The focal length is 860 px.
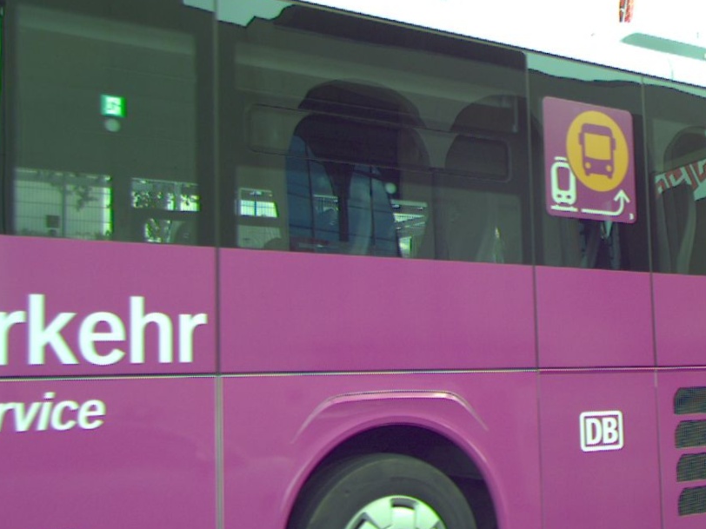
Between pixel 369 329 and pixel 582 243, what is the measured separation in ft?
4.85

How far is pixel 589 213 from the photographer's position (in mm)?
4681

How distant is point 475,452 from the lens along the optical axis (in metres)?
4.13

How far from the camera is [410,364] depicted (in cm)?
411

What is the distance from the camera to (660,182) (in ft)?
17.4

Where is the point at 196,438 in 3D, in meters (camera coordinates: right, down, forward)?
(-0.64, 0.69, 3.65)

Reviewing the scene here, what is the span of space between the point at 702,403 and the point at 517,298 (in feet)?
5.02

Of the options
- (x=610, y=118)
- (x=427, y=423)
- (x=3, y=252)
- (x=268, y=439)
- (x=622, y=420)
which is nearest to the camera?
(x=3, y=252)

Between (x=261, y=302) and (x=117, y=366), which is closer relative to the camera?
(x=117, y=366)

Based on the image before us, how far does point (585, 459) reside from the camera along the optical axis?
14.5 feet

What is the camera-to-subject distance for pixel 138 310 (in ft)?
11.9

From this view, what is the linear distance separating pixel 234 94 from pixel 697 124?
2.90m

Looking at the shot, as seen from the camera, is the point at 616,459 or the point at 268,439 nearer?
the point at 268,439

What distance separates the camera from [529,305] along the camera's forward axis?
14.5 feet

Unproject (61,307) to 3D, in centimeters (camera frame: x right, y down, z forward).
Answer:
(-112, 17, 353)

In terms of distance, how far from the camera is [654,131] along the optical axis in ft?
20.8

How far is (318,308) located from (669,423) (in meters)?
2.27

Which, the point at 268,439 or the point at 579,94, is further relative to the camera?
the point at 579,94

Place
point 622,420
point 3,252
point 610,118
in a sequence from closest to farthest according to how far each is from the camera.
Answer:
point 3,252, point 622,420, point 610,118

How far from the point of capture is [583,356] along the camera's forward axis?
4.50 m

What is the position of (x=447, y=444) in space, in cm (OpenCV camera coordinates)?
(49, 89, 434)

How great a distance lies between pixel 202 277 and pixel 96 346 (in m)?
0.50

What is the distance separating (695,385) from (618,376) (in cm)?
80
